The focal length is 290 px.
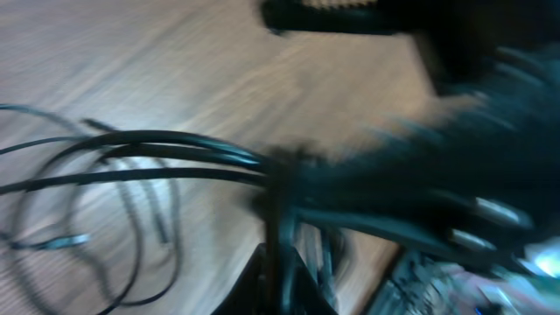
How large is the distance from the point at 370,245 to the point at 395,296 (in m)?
0.080

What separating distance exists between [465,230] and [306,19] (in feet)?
0.384

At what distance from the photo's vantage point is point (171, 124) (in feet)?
1.174

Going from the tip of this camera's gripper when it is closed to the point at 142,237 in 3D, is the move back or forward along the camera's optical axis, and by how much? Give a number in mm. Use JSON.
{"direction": "forward", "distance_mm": 222}

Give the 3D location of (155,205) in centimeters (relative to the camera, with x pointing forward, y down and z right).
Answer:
(33.0, 5.5, -14.6)

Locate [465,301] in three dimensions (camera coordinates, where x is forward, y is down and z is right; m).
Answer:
(1.367, 0.697, 0.899)

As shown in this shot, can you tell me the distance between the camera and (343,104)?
488 millimetres

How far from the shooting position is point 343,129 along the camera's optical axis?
0.475 meters

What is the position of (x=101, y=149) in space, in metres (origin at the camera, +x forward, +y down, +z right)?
(0.319, -0.010, -0.203)

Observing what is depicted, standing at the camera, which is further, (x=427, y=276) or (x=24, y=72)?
(x=427, y=276)

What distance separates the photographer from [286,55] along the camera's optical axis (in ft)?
1.506

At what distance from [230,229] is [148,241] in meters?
0.096

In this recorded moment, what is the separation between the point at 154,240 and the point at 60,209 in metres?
0.098

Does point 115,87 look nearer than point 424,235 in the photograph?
No

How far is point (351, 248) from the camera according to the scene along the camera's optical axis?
17.01 inches

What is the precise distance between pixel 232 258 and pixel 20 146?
25.6 cm

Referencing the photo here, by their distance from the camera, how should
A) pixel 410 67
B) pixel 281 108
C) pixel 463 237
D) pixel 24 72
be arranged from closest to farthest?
pixel 463 237 → pixel 24 72 → pixel 281 108 → pixel 410 67

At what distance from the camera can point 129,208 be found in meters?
0.319

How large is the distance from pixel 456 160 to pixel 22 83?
0.404 m

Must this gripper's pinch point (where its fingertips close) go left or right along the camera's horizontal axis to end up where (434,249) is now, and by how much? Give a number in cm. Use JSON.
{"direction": "right", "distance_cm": 4.6}

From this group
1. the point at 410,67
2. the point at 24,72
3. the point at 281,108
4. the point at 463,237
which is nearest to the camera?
the point at 463,237

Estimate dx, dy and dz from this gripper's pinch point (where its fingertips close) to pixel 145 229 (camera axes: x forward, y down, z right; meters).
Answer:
(0.226, 0.048, -0.152)

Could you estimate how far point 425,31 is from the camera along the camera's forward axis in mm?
123

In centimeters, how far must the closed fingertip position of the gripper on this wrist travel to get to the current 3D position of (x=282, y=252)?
2.6

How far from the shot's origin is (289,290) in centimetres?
6.4

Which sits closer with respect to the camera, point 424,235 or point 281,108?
point 424,235

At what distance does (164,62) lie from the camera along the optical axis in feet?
1.221
